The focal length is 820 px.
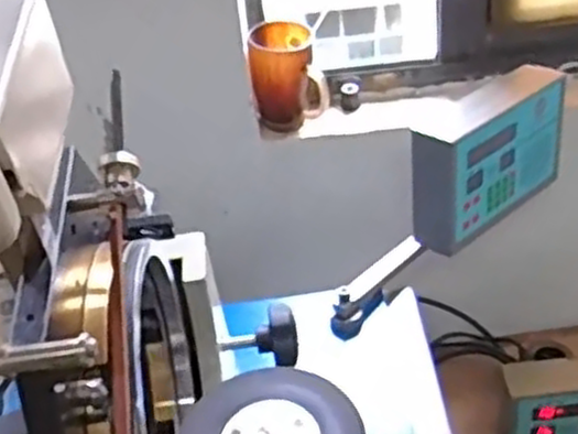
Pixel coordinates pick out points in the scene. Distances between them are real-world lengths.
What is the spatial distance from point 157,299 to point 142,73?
349 mm

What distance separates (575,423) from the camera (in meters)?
0.959

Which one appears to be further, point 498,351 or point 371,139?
point 498,351

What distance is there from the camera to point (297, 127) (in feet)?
3.398

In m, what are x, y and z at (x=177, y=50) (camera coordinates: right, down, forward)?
(-0.125, -0.189, 0.952)

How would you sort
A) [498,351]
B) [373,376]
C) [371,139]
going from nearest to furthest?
[373,376] < [371,139] < [498,351]

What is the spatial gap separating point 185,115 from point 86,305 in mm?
474

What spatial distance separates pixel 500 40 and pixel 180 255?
55.6 centimetres

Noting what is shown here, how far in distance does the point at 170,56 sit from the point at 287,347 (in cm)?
37.7

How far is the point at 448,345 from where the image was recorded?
115.0 centimetres

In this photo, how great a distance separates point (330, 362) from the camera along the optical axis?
0.883m

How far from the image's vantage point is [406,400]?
0.848 metres

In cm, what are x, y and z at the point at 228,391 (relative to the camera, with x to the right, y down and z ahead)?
(-4.4, 12.7, 59.9)

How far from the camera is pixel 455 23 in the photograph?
103.7cm

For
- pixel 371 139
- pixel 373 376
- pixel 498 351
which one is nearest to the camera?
pixel 373 376

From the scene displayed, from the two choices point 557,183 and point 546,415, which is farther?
point 557,183

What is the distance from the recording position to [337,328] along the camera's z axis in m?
0.910

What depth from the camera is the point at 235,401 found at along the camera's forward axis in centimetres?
59.3

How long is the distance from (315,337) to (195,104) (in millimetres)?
309

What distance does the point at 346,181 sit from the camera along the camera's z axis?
0.990m

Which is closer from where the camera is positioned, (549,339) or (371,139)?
(371,139)

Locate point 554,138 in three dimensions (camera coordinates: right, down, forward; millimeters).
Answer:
(323, -96, 984)

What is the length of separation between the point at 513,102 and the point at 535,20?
0.628 ft
